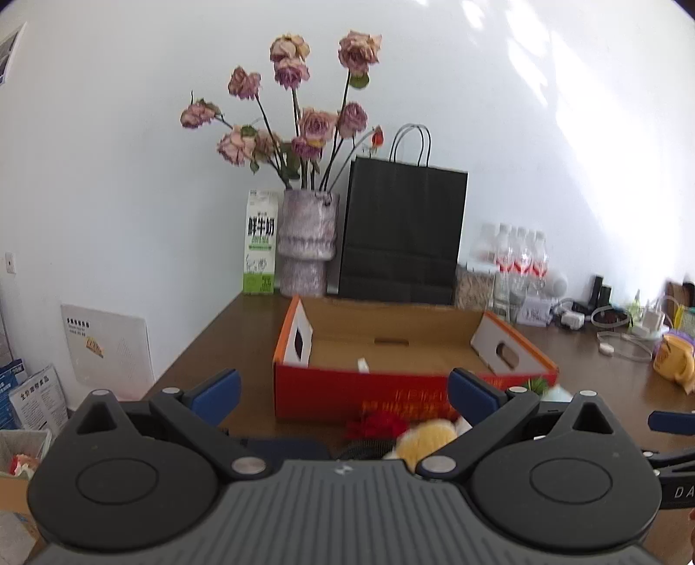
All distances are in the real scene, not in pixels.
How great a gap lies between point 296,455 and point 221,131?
2.578ft

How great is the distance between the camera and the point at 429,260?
2.305ft

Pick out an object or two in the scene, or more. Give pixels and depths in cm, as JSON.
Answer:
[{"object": "plush toy", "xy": [427, 439], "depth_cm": 20.7}]

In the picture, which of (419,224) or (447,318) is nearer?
(447,318)

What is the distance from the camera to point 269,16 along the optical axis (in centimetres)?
63.5

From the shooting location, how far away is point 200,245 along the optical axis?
2.640ft

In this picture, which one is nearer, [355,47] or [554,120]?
[355,47]

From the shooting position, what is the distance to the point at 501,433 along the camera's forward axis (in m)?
0.070

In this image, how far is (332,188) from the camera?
0.750m

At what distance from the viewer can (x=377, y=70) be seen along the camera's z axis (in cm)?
68.7

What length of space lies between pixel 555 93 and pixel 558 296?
0.611 m

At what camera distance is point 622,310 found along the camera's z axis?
780 mm

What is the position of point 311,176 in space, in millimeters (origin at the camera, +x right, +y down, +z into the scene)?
(-69, -235, 638)

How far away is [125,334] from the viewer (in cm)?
87.1

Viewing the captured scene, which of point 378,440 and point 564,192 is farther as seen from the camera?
point 564,192

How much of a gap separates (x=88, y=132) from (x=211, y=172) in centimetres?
51.5

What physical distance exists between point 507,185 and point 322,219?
1.668 feet

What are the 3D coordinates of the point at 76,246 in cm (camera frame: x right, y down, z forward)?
(-88.8, -14.7, 79.5)
